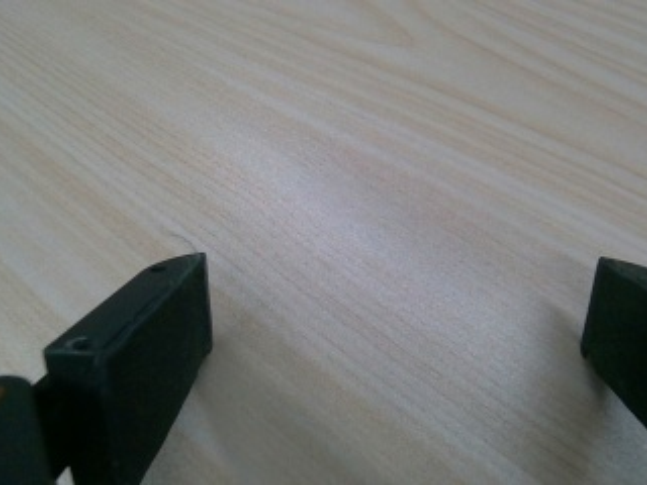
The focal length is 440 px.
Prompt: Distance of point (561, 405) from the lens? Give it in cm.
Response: 9.2 centimetres

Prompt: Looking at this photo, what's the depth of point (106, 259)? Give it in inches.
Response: 4.6 inches

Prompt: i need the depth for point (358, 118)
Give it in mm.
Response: 133 millimetres

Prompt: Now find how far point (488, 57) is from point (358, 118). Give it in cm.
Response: 5.1 centimetres

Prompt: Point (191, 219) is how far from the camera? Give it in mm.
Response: 120 millimetres

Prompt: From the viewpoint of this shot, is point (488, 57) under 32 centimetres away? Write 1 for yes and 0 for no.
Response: 1

